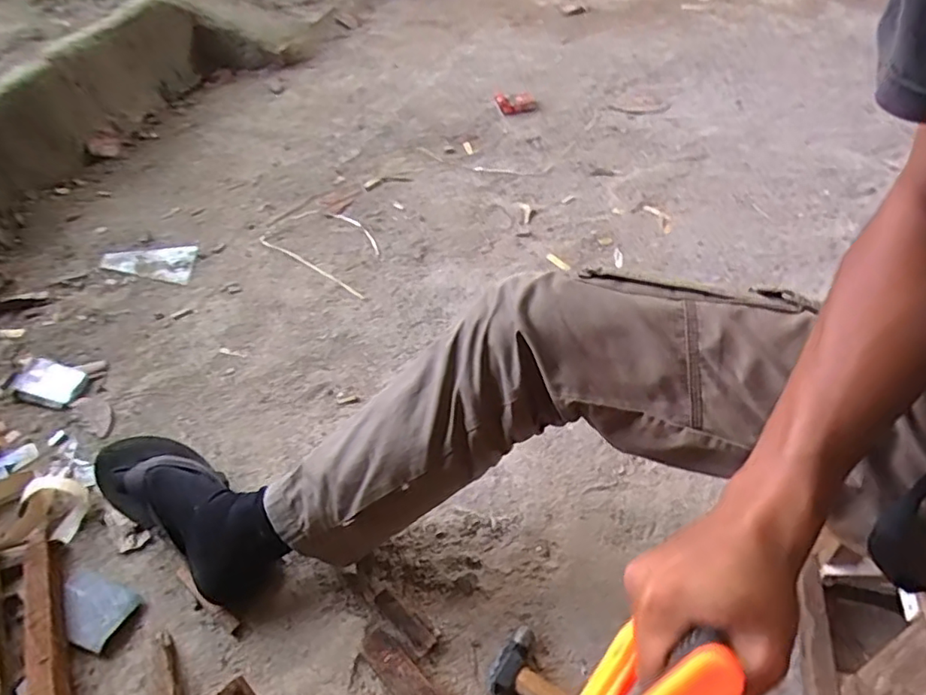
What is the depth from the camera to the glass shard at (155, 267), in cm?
115.4
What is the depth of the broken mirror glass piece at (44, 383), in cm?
93.3
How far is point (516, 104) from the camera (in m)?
1.506
